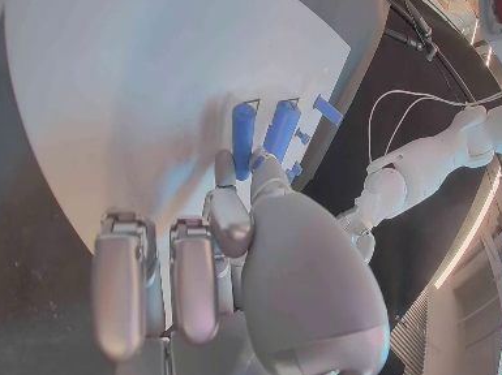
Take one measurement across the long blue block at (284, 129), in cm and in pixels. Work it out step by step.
Actual size ~ 2.2 cm
Edge pixels: (270, 124), (294, 133)
Size in pixels = sqrt((294 - 270)**2 + (133 - 124)**2) = 26 px
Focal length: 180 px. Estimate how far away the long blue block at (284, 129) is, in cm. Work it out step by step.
Depth = focal length * actual size / size in pixels = 180 * 2.2 / 26 = 15.2 cm
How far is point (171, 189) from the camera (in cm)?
11.3
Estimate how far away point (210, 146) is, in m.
0.123
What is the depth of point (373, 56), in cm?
48.5
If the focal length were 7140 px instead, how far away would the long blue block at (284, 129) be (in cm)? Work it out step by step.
Depth = focal length * actual size / size in pixels = 7140 * 2.2 / 26 = 604.2 cm
